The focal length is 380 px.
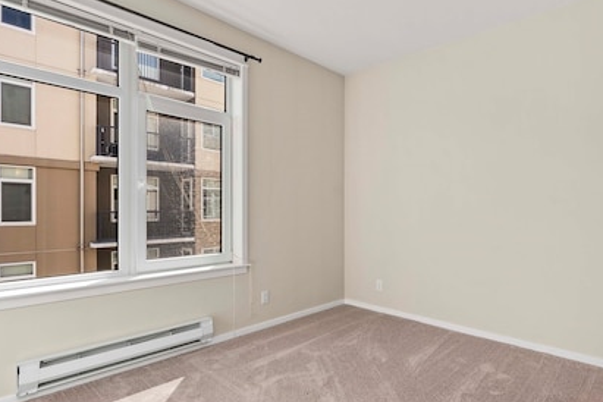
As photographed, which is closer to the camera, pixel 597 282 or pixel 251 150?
pixel 597 282

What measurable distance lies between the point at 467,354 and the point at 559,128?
1.94 m

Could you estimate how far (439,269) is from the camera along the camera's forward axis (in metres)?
3.75

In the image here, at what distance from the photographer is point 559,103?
120 inches

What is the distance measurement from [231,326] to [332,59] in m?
2.92

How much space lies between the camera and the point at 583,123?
2.93 meters

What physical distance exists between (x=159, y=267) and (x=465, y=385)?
2.41 meters

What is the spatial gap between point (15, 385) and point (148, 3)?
270 cm

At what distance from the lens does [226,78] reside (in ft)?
11.8

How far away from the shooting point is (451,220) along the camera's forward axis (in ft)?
12.1

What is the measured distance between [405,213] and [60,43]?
3246mm

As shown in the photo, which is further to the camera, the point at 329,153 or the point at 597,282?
the point at 329,153

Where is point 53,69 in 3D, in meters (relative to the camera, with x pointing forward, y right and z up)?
(2.62, -1.62, 0.85)

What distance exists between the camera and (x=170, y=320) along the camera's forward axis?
300cm

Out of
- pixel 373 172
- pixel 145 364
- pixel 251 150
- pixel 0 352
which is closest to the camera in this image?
pixel 0 352

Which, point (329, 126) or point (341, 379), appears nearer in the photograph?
point (341, 379)

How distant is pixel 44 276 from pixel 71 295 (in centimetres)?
23

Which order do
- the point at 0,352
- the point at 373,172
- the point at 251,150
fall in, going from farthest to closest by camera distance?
the point at 373,172, the point at 251,150, the point at 0,352

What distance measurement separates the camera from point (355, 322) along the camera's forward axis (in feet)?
12.6

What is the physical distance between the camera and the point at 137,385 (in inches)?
97.9

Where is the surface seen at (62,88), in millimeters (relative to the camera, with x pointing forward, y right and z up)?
(2670, -1599, 742)

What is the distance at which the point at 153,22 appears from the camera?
295 centimetres

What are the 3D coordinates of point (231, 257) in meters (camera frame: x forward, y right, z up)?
(3.57, -0.65, -0.54)
